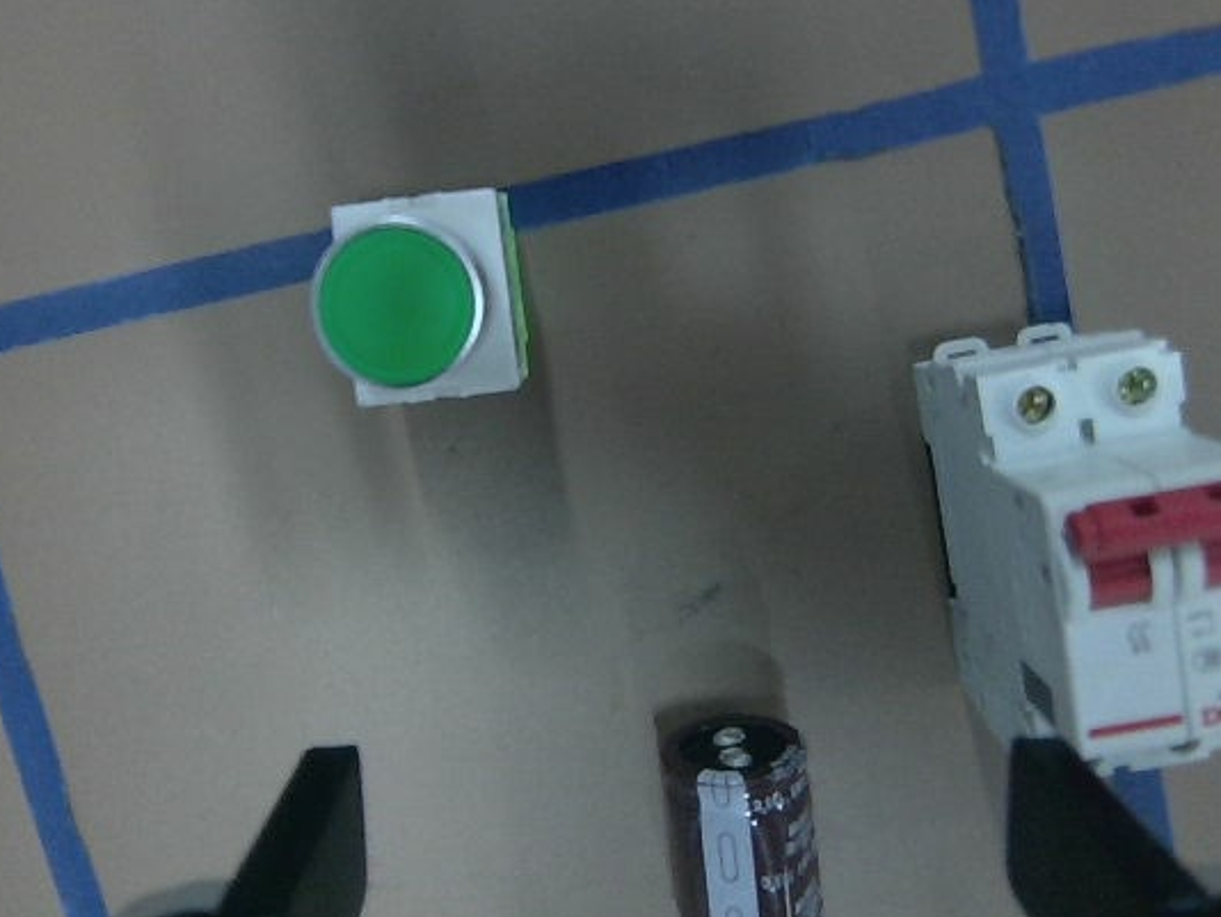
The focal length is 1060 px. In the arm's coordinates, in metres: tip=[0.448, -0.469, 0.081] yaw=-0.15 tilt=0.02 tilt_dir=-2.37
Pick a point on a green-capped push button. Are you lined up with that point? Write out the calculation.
Green-capped push button: pixel (408, 300)
Where the gripper would land: (653, 602)
Error right in the picture ≈ -0.041 m
Error up in the picture ≈ 0.070 m
Picture right, in the arm's axes = (cos(yaw), sin(yaw)) = (cos(-0.15), sin(-0.15)) = (0.989, -0.149)
Picture up, in the arm's axes = (-sin(yaw), cos(yaw)) = (0.149, 0.989)
Move = error right * picture right + error up * picture up = -0.041 * (0.989, -0.149) + 0.070 * (0.149, 0.989) = (-0.030, 0.075) m
New position = tip + move = (0.448, -0.469) + (-0.030, 0.075) = (0.418, -0.394) m
Distance to move = sqrt((-0.030)^2 + 0.075^2) = 0.081 m
Lined up (within 0.02 m)? 0.081 >= 0.02, so no
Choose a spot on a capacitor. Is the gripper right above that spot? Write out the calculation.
Capacitor: pixel (744, 824)
Where the gripper would land: (653, 602)
Error right in the picture ≈ 0.017 m
Error up in the picture ≈ -0.037 m
Picture right, in the arm's axes = (cos(yaw), sin(yaw)) = (cos(-0.15), sin(-0.15)) = (0.989, -0.149)
Picture up, in the arm's axes = (-sin(yaw), cos(yaw)) = (0.149, 0.989)
Move = error right * picture right + error up * picture up = 0.017 * (0.989, -0.149) + (-0.037) * (0.149, 0.989) = (0.011, -0.039) m
New position = tip + move = (0.448, -0.469) + (0.011, -0.039) = (0.459, -0.508) m
Distance to move = sqrt(0.011^2 + (-0.039)^2) = 0.041 m
Lined up (within 0.02 m)? 0.041 >= 0.02, so no
